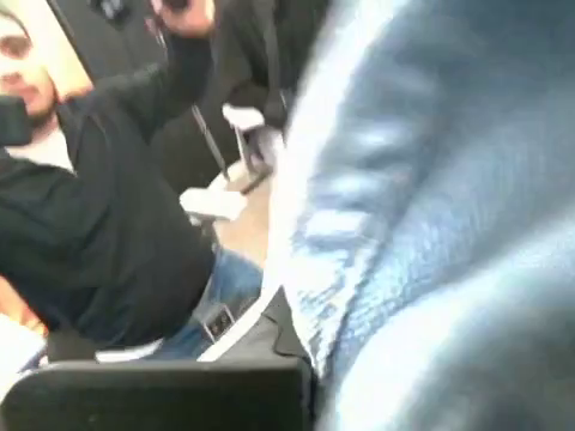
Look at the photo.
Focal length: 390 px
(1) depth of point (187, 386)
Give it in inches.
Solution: 1.3 in
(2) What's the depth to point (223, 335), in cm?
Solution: 62.9 cm
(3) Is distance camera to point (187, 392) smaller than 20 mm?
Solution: no
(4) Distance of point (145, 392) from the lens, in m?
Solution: 0.034 m
